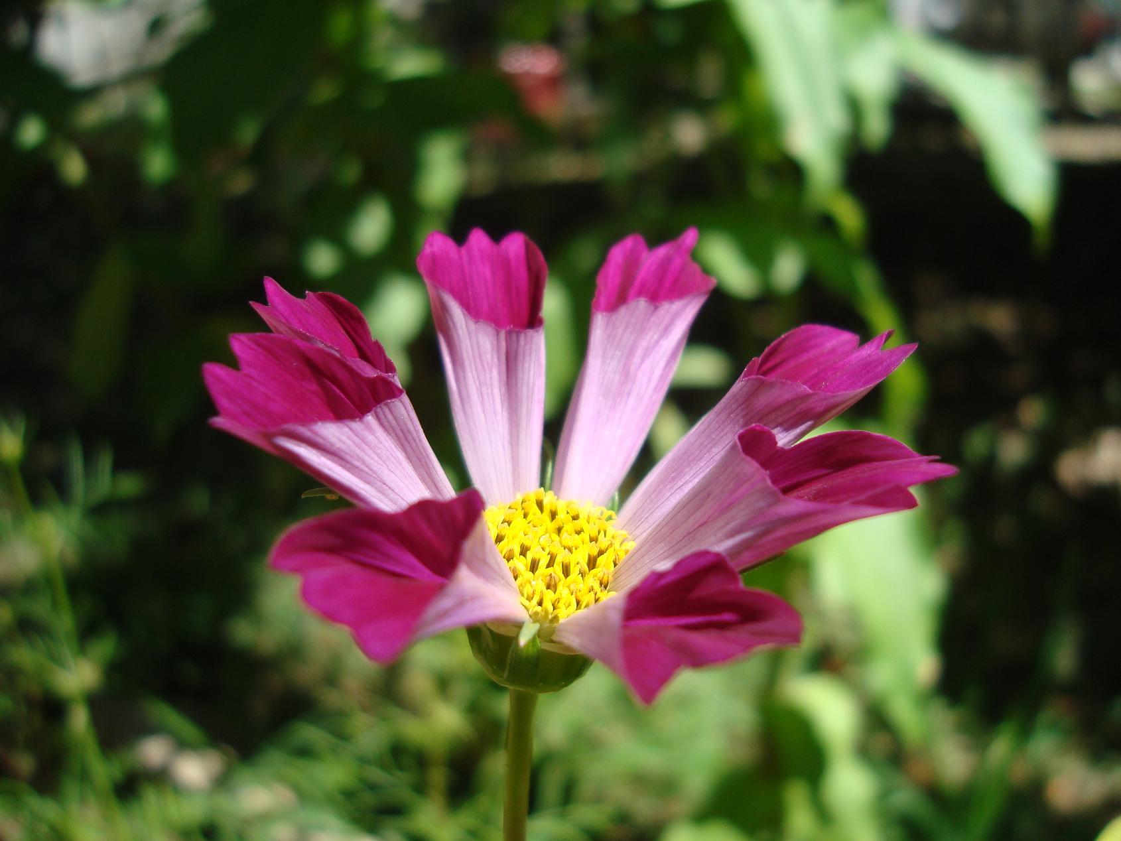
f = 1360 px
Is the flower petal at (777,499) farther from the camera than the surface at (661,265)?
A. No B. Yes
A. No
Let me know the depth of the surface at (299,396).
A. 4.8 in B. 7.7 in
A. 4.8 in
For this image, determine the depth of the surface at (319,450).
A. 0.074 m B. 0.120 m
B. 0.120 m
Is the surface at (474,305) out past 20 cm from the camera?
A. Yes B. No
B. No
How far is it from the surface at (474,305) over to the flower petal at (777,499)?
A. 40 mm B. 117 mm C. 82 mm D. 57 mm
A. 40 mm
